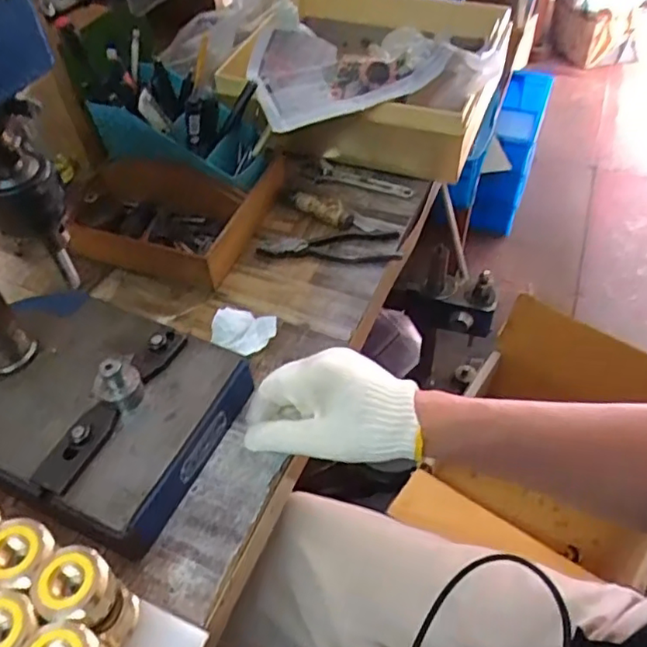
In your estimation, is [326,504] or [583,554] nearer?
[326,504]

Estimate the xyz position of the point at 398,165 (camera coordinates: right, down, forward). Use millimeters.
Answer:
(90, -189, 711)

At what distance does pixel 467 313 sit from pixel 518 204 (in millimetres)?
690

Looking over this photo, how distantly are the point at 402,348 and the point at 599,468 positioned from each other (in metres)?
0.896

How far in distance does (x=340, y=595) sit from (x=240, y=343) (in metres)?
0.254

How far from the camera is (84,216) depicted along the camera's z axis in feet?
2.120

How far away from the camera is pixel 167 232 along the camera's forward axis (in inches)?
25.84

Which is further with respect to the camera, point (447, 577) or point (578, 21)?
point (578, 21)

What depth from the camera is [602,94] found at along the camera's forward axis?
218.2 cm

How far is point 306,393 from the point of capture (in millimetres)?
462

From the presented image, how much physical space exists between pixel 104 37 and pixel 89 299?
0.984ft

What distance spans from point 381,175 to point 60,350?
0.416 metres

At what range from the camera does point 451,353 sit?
1.329m

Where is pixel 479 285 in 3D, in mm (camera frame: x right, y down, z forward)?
(274, -67, 1038)

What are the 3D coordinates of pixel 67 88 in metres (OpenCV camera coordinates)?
(-0.287, -0.263, 0.664)

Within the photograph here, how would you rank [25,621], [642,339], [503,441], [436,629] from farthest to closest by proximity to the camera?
[642,339] > [436,629] > [503,441] > [25,621]

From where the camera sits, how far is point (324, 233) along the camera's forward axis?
662 mm

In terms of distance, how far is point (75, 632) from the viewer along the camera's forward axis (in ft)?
1.089

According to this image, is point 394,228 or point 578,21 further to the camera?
point 578,21

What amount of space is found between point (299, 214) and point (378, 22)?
14.48 inches

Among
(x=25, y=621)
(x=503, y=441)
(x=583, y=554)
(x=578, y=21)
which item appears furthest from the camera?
(x=578, y=21)

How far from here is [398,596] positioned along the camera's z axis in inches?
21.54

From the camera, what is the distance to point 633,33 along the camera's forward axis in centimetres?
225.3
